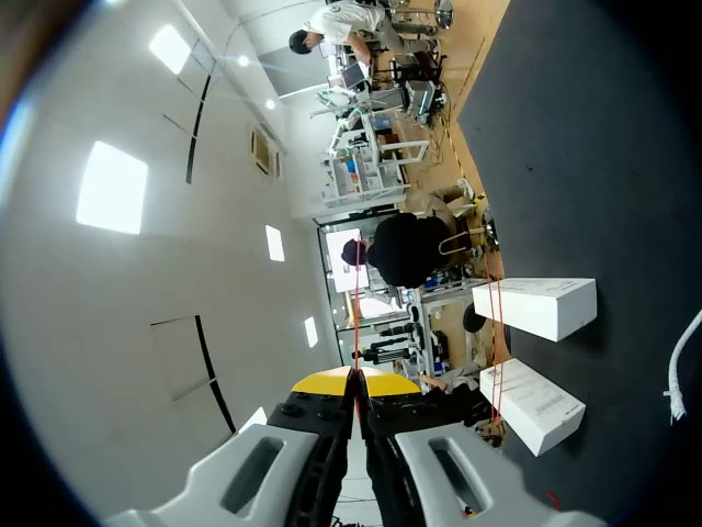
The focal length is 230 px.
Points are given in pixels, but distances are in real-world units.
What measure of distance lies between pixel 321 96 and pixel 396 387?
3.487m

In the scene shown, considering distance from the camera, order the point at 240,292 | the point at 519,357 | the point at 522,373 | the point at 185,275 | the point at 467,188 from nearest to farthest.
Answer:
1. the point at 522,373
2. the point at 519,357
3. the point at 185,275
4. the point at 467,188
5. the point at 240,292

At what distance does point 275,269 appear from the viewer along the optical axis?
364.9 centimetres

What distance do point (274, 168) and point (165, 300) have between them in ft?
11.545

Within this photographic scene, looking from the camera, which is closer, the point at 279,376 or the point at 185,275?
the point at 185,275

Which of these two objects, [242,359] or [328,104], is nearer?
[242,359]

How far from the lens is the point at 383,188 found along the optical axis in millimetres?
4399

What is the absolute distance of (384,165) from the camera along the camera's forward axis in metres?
3.211

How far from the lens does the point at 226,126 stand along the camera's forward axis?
232.9cm

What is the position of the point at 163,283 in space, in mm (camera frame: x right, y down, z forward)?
(-1481, 114, 1316)

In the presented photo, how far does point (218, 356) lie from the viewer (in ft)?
5.963

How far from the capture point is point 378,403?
2.73 inches

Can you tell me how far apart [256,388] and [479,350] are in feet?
8.406

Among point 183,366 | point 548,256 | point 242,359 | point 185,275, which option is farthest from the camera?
point 242,359

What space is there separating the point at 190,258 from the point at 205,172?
100.0 cm

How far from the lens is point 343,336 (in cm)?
599.8

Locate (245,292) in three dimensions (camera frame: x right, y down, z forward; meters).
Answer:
(-1.370, 0.291, 2.599)

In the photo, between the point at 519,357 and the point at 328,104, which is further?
the point at 328,104

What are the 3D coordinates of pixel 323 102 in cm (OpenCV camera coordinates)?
(-46.9, -230.2, 258.2)

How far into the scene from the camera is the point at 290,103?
464.9cm

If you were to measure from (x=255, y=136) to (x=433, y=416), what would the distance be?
4.300 meters

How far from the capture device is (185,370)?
4.350 feet

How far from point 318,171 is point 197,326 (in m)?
4.082
